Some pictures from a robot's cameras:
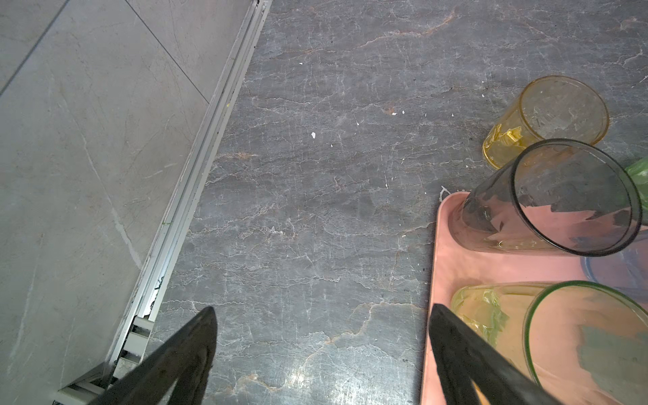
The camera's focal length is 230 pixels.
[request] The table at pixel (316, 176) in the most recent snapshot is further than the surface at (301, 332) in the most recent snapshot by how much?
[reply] 2.2 in
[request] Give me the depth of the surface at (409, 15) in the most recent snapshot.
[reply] 16.0 in
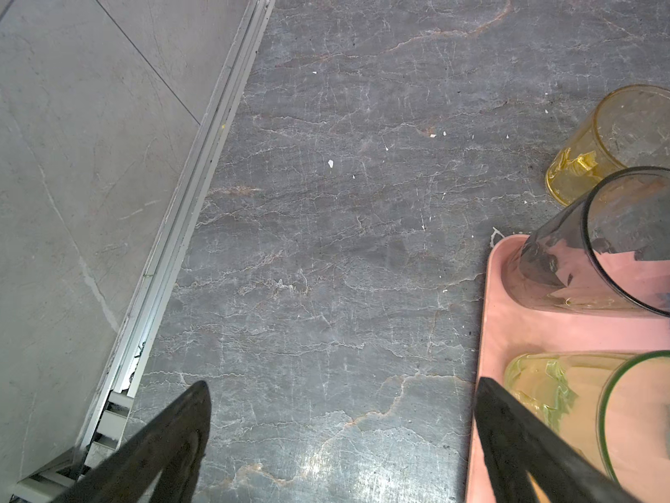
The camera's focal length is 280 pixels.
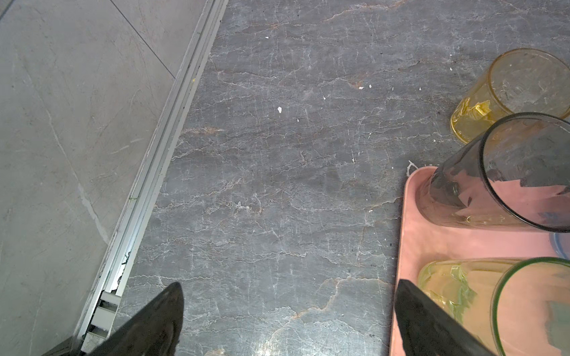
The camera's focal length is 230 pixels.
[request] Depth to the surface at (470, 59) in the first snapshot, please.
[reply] 14.6 in
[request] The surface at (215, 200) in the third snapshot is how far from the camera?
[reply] 12.9 in
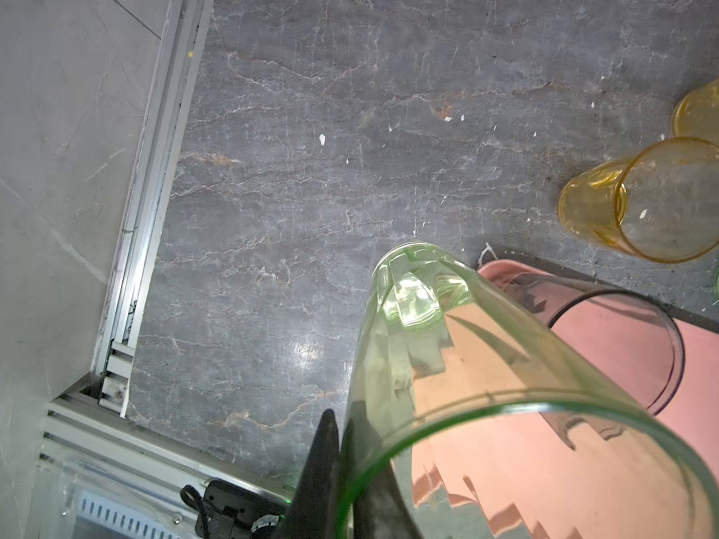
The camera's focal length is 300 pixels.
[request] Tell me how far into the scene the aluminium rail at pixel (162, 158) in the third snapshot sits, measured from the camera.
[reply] 14.0 in
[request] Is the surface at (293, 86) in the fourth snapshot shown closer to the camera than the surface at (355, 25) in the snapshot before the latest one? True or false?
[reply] true
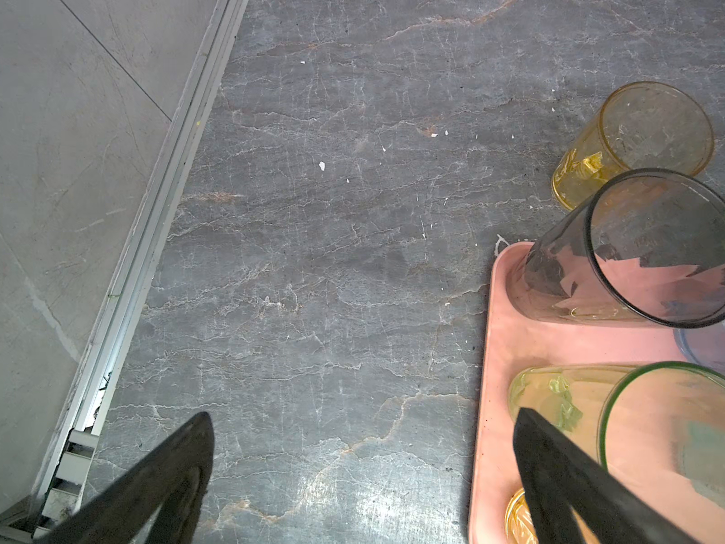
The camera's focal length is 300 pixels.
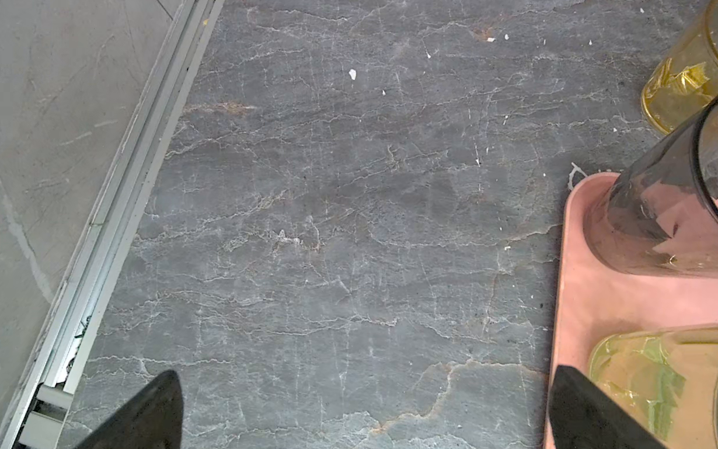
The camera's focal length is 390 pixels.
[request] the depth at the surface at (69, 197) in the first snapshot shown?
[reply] 10.2 in
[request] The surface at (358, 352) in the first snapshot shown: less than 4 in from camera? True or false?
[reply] false
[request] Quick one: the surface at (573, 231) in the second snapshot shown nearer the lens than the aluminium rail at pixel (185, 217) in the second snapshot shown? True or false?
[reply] true
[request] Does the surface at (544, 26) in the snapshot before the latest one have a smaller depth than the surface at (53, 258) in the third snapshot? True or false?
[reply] false
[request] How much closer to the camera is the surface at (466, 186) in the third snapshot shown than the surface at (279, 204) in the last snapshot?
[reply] 6.0 in
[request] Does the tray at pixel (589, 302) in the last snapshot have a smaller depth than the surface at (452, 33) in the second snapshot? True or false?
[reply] true
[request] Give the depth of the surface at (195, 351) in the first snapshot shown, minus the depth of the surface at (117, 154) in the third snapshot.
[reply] -11.2 in
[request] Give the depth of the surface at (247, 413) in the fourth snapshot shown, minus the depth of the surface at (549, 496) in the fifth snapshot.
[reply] 11.2 in
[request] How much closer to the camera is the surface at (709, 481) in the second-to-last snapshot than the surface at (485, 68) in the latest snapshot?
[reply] 6.6 in
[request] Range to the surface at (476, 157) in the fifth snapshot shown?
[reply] 12.9 in
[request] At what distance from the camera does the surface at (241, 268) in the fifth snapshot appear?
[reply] 12.5 in
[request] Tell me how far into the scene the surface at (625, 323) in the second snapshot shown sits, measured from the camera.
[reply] 10.5 in
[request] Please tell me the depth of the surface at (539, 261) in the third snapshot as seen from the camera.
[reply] 5.6 in
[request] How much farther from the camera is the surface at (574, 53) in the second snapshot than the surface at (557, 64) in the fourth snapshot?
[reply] 1.8 in
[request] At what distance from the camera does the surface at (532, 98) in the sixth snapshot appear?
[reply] 12.8 in
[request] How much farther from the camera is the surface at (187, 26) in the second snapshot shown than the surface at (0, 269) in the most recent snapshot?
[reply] 2.0 in
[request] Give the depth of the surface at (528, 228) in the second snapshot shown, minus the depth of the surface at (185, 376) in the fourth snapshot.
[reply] -2.5 in
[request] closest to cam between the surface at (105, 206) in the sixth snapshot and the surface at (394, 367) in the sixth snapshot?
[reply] the surface at (394, 367) in the sixth snapshot
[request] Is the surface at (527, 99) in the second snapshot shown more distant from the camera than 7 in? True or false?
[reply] true
